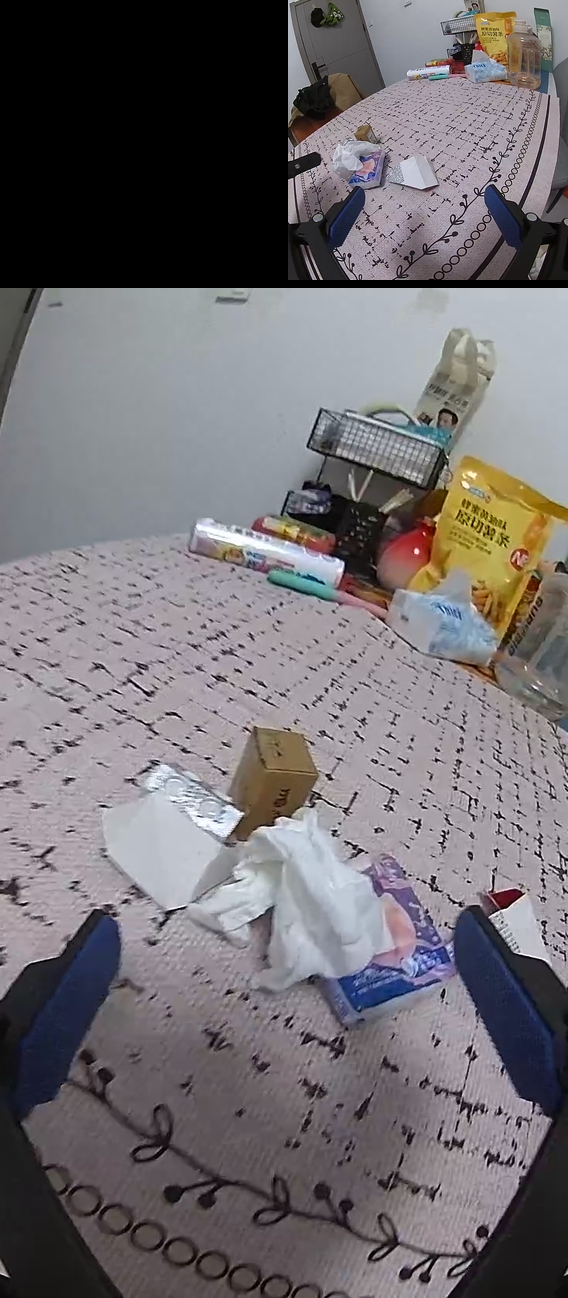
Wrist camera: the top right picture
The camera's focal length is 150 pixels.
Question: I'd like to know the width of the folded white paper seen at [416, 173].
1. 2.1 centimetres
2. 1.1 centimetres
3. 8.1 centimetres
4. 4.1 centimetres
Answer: 4

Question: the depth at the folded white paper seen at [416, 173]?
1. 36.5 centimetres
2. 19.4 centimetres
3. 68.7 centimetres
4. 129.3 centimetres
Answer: 2

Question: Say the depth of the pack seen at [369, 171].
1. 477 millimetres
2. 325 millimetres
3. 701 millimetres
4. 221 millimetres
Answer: 4

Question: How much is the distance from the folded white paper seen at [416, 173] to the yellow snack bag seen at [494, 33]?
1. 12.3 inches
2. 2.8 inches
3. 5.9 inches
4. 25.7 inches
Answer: 4

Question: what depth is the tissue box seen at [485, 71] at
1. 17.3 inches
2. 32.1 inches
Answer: 1

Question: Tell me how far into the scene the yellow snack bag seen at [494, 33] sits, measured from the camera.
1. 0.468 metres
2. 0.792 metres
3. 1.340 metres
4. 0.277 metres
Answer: 1

